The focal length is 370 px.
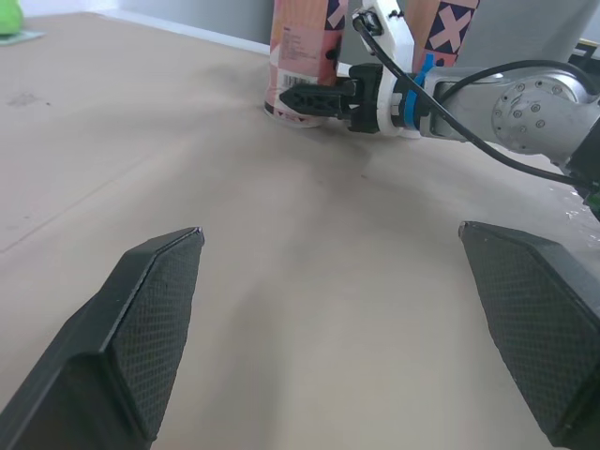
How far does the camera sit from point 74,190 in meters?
0.248

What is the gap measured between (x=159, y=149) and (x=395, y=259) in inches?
8.44

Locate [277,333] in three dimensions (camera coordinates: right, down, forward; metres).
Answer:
(-0.012, 0.054, 0.183)

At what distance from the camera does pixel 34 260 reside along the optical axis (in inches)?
7.54

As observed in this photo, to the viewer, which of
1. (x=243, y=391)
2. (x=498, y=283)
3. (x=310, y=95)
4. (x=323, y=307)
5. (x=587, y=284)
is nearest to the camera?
(x=587, y=284)

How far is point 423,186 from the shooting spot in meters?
0.354

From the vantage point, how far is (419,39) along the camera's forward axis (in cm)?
38.6

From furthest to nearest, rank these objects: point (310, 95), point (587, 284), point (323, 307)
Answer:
point (310, 95) > point (323, 307) > point (587, 284)

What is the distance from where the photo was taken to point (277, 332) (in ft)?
0.602

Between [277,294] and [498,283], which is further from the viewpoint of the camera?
[277,294]

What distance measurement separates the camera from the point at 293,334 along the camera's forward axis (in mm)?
185

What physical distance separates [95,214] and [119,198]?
2.2 centimetres

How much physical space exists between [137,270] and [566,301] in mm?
76

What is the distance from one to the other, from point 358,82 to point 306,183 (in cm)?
11.3

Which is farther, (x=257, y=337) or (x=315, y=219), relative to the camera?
(x=315, y=219)

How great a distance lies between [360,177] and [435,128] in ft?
0.258

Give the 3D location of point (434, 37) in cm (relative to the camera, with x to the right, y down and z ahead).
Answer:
(13.9, -19.3, 37.9)

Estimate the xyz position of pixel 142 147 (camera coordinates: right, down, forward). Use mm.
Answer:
(-134, -65, 311)

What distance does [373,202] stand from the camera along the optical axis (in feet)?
1.025

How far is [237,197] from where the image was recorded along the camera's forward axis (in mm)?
277

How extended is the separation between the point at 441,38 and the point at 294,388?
1.223ft

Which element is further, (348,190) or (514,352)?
(348,190)

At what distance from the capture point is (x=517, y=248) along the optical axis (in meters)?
0.075
